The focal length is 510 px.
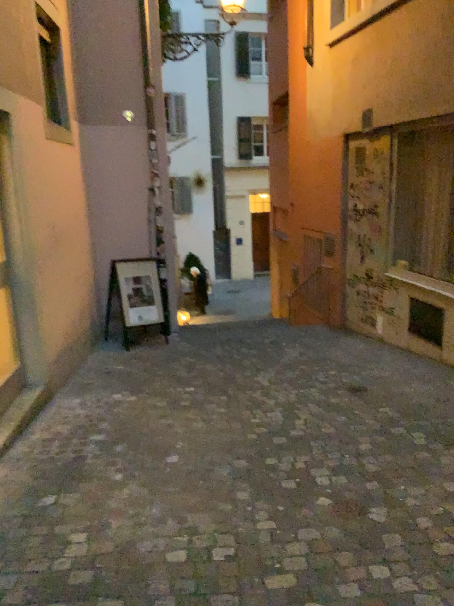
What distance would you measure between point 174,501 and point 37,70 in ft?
12.4

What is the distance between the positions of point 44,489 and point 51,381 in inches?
68.2

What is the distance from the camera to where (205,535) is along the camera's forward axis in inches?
96.1

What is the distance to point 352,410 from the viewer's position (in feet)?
13.2

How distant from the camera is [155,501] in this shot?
2772 millimetres

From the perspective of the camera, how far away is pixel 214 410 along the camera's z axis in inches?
167

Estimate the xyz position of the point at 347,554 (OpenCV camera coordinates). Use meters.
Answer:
(0.52, 1.09, 2.23)

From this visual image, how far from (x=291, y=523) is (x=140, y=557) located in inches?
29.0

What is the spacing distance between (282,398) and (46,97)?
3461mm

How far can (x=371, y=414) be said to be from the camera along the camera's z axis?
3.89 m

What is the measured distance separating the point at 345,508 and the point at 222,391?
221 centimetres

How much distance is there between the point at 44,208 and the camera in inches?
177

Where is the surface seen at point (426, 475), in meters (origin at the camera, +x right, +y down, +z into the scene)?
(1.12, 0.96, 2.89)

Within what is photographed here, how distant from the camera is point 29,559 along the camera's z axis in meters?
2.31

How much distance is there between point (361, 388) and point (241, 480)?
1906 mm

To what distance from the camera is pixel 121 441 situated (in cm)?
363

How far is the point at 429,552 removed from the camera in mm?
2206

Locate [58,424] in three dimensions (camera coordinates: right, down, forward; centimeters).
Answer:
(-130, 94, 399)
